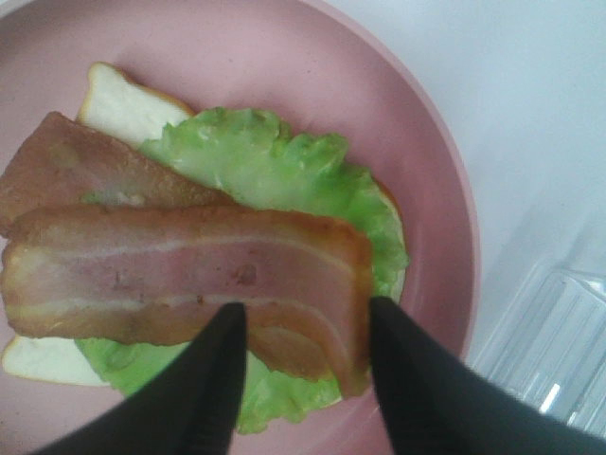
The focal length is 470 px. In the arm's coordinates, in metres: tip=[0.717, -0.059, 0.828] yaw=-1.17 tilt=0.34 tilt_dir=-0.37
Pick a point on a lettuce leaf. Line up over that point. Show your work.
Lettuce leaf: at (242, 152)
Going straight down, the gripper lands at: (277, 296)
Offset right in the image ≈ -0.009 m
Offset up in the image ≈ 0.045 m
Image right, in the arm's axes = (cos(yaw), sin(yaw)) = (cos(-1.17), sin(-1.17)) = (0.390, -0.921)
Image up, in the arm's axes = (-sin(yaw), cos(yaw)) = (0.921, 0.390)
Move = offset right * image right + offset up * image up = -0.009 * (0.390, -0.921) + 0.045 * (0.921, 0.390) = (0.038, 0.026) m
New position = tip + move = (0.717, -0.059) + (0.038, 0.026) = (0.755, -0.033) m
Distance to move = sqrt(0.038^2 + 0.026^2) = 0.046 m
Lined up to begin with (within 0.02 m)? 0.046 >= 0.02, so no
